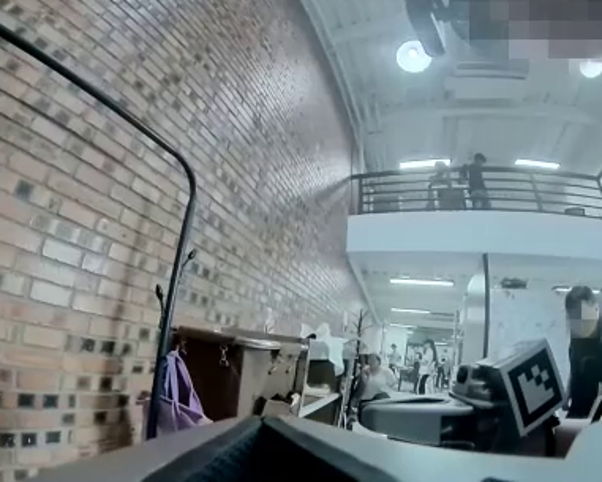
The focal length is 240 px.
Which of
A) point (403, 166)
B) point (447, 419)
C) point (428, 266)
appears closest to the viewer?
point (447, 419)

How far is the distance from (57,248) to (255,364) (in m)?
0.679

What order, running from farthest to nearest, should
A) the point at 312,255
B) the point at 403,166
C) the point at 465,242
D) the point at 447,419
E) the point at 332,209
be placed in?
the point at 403,166
the point at 465,242
the point at 332,209
the point at 312,255
the point at 447,419

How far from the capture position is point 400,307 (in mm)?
5445

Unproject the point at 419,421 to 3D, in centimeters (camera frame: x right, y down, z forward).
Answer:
(11.0, 14.7, 16.3)

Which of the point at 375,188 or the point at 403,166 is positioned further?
the point at 403,166

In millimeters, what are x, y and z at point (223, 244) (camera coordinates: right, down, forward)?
(-382, 7, 1154)

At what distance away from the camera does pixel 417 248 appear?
3.696m

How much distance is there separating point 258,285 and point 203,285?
1.550 feet

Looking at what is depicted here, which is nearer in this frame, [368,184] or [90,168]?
[90,168]

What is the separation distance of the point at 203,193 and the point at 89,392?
2.991ft

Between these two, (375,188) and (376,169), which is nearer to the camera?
(375,188)

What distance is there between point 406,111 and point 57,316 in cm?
646.6

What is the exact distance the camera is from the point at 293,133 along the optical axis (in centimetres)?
210.4

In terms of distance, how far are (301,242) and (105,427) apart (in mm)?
1856

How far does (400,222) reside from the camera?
13.002 ft

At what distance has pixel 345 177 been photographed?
4056 millimetres

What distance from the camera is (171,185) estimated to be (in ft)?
2.884

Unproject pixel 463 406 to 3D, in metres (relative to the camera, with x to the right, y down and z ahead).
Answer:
(0.150, 0.134, 0.161)

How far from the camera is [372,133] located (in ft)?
18.198

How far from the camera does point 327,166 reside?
310.3 centimetres

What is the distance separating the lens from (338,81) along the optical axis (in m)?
4.510

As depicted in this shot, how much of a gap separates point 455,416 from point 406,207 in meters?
4.586
